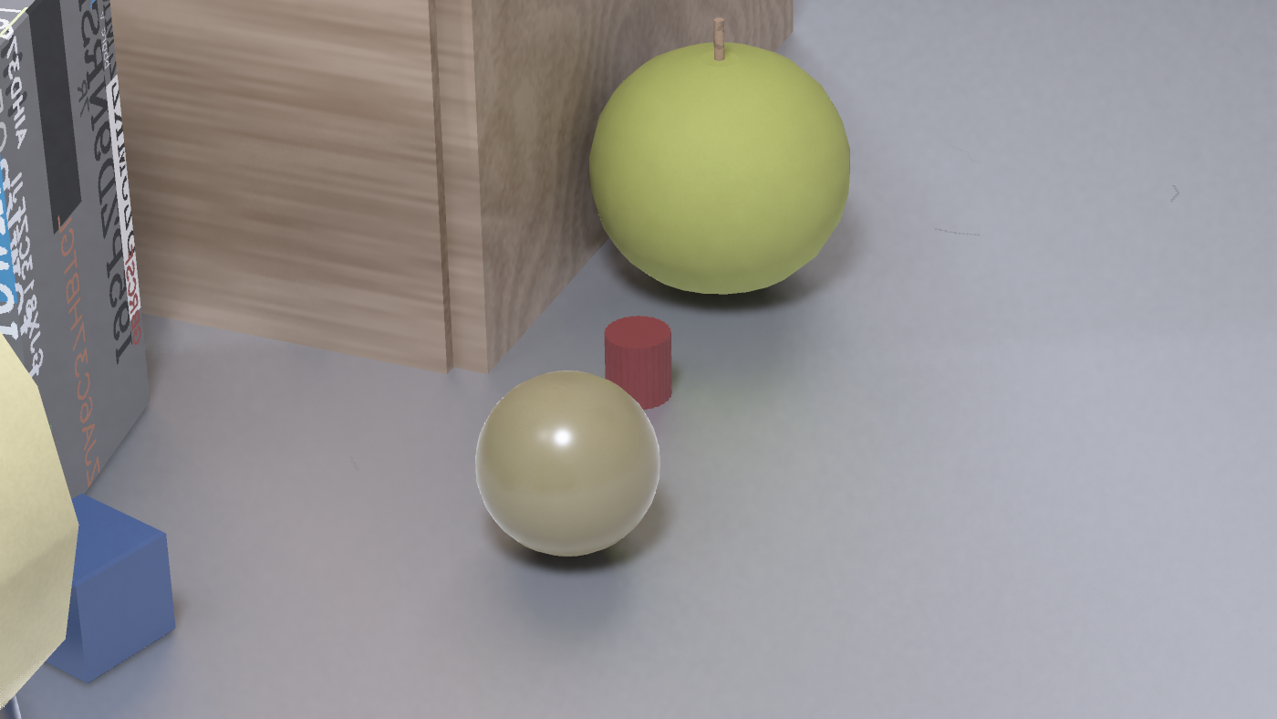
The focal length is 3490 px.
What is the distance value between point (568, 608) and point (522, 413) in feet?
0.139

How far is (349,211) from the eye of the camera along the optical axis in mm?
811

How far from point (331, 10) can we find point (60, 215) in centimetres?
8.2

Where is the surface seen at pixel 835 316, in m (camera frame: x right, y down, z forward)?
(0.048, -0.010, 0.844)

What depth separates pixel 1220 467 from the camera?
78.1cm

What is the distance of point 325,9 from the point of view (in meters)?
0.787

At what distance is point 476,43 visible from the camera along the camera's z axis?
78.1 centimetres

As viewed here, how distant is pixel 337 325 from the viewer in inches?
32.62

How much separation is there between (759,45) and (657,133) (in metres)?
0.146

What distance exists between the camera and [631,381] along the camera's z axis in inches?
31.62

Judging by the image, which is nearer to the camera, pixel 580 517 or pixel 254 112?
pixel 580 517

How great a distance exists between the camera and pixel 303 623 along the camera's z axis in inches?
28.87

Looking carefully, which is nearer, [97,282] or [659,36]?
[97,282]

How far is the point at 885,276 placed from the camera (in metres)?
0.861

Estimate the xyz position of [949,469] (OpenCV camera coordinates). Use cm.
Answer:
(7.0, 2.5, 78.2)

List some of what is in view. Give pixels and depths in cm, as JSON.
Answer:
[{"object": "ball", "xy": [567, 463], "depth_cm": 72.9}]

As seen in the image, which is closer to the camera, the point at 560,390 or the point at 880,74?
the point at 560,390

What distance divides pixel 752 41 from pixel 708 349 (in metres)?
0.152
